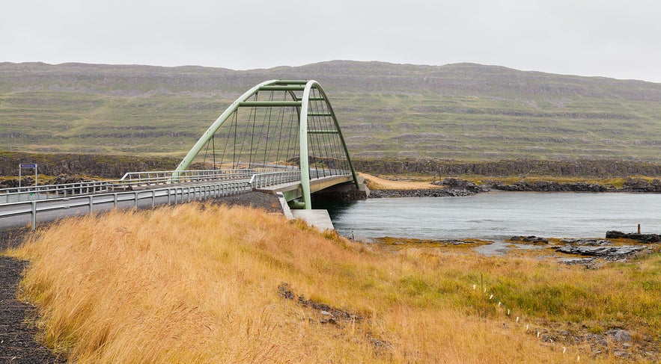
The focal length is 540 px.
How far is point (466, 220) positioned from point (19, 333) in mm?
47781

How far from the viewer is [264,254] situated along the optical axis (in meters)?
16.3

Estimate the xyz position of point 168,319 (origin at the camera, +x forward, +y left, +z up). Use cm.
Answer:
(628, 188, -160)

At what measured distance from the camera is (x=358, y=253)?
23.0 m

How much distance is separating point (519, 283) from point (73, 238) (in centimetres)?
1278

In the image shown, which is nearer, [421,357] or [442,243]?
[421,357]

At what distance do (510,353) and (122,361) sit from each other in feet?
23.2

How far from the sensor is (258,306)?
9.38 meters

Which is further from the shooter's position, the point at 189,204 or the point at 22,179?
the point at 22,179

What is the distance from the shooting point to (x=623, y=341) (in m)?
11.7

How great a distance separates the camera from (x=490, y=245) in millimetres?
34438

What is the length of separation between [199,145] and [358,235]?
14.6 metres

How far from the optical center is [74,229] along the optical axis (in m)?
12.8

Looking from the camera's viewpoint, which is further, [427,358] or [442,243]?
[442,243]

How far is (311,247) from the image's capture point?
19.9 m

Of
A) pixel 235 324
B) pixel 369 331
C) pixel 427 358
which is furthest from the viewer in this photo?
pixel 369 331

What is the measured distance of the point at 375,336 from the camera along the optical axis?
10.3m

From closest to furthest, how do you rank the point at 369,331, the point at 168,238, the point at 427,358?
the point at 427,358
the point at 369,331
the point at 168,238

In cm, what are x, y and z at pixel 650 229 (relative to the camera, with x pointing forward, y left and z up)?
(4244, -2503, -375)

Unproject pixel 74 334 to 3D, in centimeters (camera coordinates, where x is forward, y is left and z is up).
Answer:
(631, 298, -178)

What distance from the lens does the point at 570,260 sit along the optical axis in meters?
27.2

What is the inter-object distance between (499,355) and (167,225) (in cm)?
1086

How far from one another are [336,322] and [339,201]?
67424 millimetres
